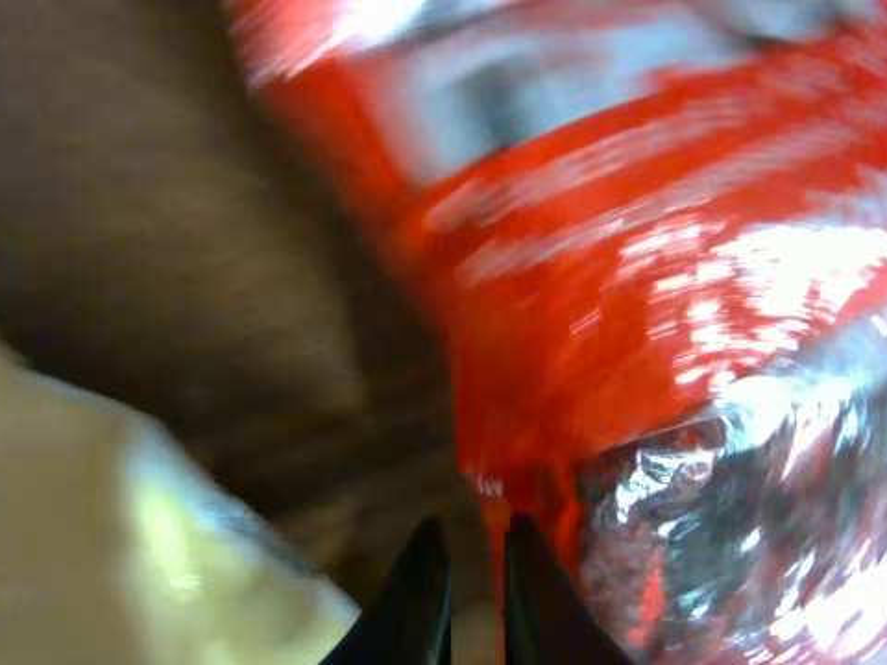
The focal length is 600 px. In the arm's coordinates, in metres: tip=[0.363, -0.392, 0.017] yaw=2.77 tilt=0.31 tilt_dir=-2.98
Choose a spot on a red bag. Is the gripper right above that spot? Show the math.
Red bag: pixel (699, 196)
Where the gripper would land: (446, 473)
Error right in the picture ~ 0.048 m
Error up in the picture ~ 0.052 m
Picture right, in the arm's axes = (cos(yaw), sin(yaw)) = (cos(2.77), sin(2.77)) = (-0.932, 0.363)
Picture up, in the arm's axes = (-sin(yaw), cos(yaw)) = (-0.363, -0.932)
Move = error right * picture right + error up * picture up = 0.048 * (-0.932, 0.363) + 0.052 * (-0.363, -0.932) = (-0.064, -0.031) m
Goal = tip + move = (0.363, -0.392) + (-0.064, -0.031) = (0.299, -0.423) m
Distance to move = sqrt((-0.064)**2 + (-0.031)**2) = 0.071 m
Lined up (within 0.02 m)? 0.071 >= 0.02, so no
